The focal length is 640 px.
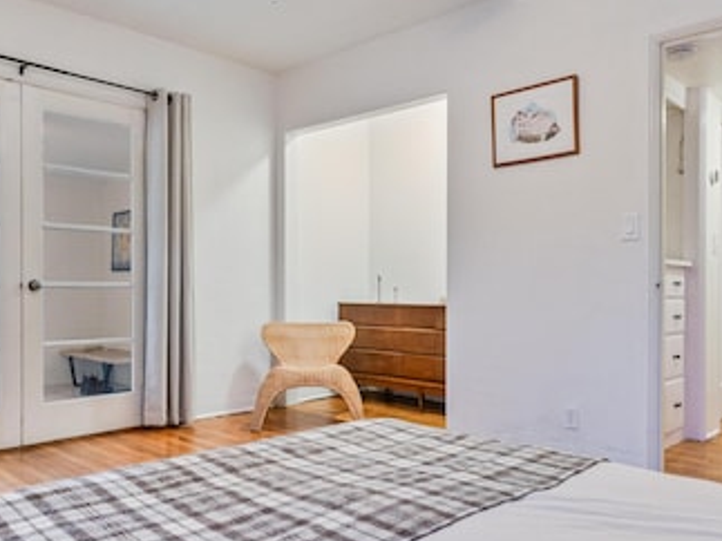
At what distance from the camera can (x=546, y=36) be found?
336cm

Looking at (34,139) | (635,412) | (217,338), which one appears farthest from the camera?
(217,338)

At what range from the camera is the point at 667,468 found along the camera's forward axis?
3.24 meters

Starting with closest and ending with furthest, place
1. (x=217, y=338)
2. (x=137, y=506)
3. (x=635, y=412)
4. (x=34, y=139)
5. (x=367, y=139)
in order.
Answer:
(x=137, y=506) < (x=635, y=412) < (x=34, y=139) < (x=217, y=338) < (x=367, y=139)

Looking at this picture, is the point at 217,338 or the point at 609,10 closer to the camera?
the point at 609,10

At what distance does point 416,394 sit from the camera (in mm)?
5029

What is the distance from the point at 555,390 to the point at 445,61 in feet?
6.52

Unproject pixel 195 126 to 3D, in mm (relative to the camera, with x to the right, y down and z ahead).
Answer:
(-1134, -980, 4400)

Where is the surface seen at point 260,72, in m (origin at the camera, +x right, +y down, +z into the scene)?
(-0.75, -1.47, 4.82)

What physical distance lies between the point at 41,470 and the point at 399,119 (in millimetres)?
4118

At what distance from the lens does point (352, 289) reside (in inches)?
226

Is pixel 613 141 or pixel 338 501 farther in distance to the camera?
pixel 613 141

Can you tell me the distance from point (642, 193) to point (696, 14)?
792 millimetres

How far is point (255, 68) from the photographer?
4770 mm

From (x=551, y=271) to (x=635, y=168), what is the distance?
2.09 ft

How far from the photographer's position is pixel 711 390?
161 inches

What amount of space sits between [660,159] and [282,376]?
252cm

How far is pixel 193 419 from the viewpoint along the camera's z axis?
4.24m

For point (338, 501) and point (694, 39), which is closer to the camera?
point (338, 501)

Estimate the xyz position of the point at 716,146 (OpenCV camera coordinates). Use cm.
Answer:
(236, -82, 428)

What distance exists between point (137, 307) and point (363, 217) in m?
2.42

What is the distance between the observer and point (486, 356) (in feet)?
11.7

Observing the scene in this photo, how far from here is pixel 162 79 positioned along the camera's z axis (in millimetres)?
4234
